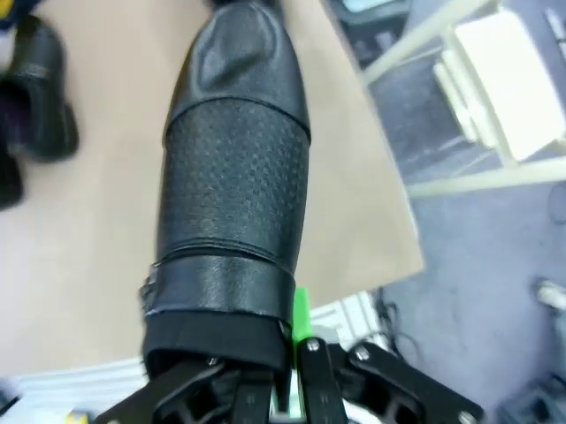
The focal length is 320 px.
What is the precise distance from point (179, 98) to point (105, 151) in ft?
0.97

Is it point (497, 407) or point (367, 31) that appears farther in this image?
point (497, 407)

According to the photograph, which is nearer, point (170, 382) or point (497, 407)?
point (170, 382)

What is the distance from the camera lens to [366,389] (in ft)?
0.31

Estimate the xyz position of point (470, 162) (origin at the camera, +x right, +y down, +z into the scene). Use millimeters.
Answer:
(794, -236, 1183)

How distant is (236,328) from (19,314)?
0.58m

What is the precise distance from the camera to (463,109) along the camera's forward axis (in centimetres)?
96.9

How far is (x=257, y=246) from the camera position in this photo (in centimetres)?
11.4

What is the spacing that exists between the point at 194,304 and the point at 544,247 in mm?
1749

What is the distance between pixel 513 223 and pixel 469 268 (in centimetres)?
31.2

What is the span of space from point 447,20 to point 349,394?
705 mm

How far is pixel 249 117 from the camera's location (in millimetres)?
125

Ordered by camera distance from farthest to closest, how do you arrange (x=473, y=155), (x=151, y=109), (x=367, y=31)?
(x=473, y=155)
(x=367, y=31)
(x=151, y=109)

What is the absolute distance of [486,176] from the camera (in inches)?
26.00

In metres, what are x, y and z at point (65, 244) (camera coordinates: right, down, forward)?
(-0.315, 0.037, 0.390)

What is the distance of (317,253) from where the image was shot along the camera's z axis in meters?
0.38

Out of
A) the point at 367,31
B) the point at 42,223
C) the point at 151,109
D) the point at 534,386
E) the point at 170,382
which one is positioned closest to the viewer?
the point at 170,382

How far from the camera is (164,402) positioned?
0.08 m

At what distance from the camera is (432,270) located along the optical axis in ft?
4.11

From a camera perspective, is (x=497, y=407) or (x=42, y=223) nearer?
(x=42, y=223)

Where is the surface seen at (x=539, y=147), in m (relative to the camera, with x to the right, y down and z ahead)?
(0.565, -0.156, 0.534)

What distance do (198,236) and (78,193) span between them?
36.4 cm

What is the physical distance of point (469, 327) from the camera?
50.97 inches
